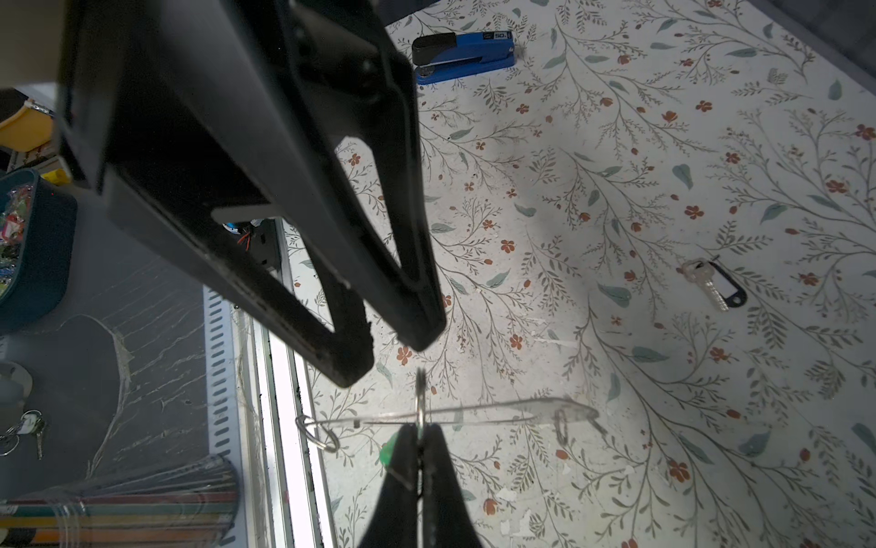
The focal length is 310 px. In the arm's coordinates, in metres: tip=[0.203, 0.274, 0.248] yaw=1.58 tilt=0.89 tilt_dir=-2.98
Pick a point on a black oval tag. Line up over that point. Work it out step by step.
Black oval tag: at (734, 295)
Going straight down, the gripper lands at: (418, 442)
Error right in the image ≈ 0.270 m
Error up in the image ≈ 0.102 m
Image right, in the arm's axes = (cos(yaw), sin(yaw)) = (cos(1.58), sin(1.58)) = (-0.009, 1.000)
Image up, in the arm's axes = (-sin(yaw), cos(yaw)) = (-1.000, -0.009)
Move = error right * image right + error up * image up = 0.270 * (-0.009, 1.000) + 0.102 * (-1.000, -0.009) = (-0.104, 0.269) m
New position = tip + move = (0.203, 0.274) + (-0.104, 0.269) = (0.099, 0.543) m
Distance to move = sqrt((-0.104)^2 + 0.269^2) = 0.288 m
Lined up before the move (within 0.02 m)? 0.288 >= 0.02, so no
